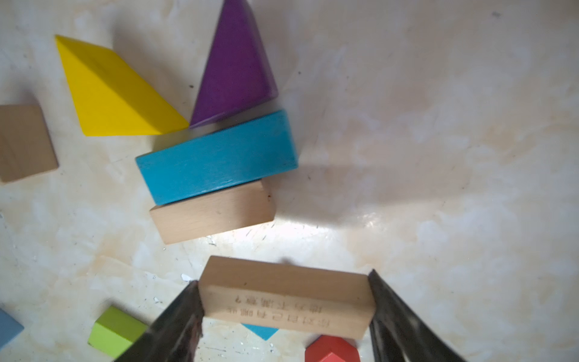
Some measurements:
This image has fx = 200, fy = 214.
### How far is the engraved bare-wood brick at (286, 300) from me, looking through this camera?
8.5 centimeters

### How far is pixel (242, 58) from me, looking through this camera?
8.5 centimeters

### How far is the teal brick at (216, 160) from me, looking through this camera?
11.1 centimeters

